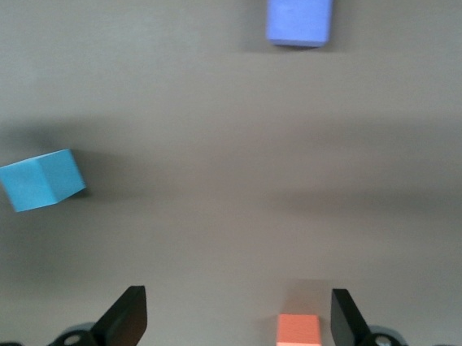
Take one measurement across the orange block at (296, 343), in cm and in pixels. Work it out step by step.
True size ≈ 6.2 cm
Opposite edges: (276, 343), (320, 343)
Size in the image = 320 - 276 = 44 px
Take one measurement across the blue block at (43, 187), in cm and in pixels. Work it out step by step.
True size ≈ 6.0 cm
Opposite edges: (34, 157), (49, 204)
Size in the image = √((49 - 34)² + (204 - 157)²) = 49 px
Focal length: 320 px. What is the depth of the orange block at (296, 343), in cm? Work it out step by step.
Distance = focal length · true size / size in the image = 320 · 6.2 / 44 = 45.1 cm
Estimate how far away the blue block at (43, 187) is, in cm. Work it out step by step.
Distance = focal length · true size / size in the image = 320 · 6.0 / 49 = 39.2 cm
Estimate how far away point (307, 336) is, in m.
0.452
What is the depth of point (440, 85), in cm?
37.1
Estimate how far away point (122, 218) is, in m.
0.461
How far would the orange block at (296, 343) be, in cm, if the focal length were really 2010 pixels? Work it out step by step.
Distance = focal length · true size / size in the image = 2010 · 6.2 / 44 = 283.2 cm
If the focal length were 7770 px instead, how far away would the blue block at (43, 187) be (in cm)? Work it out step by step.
Distance = focal length · true size / size in the image = 7770 · 6.0 / 49 = 951.4 cm
